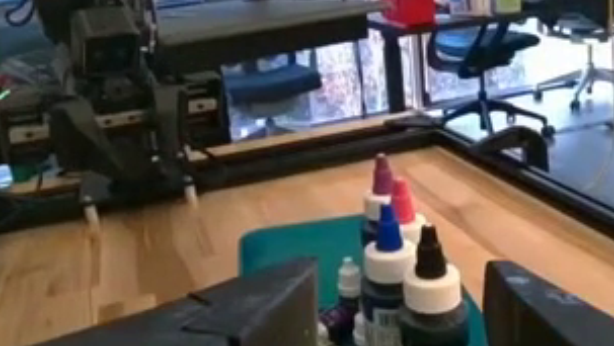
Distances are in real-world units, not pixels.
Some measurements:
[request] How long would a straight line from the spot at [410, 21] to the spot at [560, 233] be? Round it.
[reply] ~78 in
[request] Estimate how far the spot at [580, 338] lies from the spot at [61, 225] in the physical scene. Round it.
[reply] ~28 in
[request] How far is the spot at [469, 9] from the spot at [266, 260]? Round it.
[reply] ~87 in
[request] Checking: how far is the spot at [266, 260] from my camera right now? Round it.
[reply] ~18 in
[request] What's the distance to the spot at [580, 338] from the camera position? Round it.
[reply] ~3 in
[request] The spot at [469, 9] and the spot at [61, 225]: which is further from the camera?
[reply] the spot at [469, 9]
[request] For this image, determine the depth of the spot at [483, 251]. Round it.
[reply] ~21 in
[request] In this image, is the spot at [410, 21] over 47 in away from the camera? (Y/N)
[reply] Y
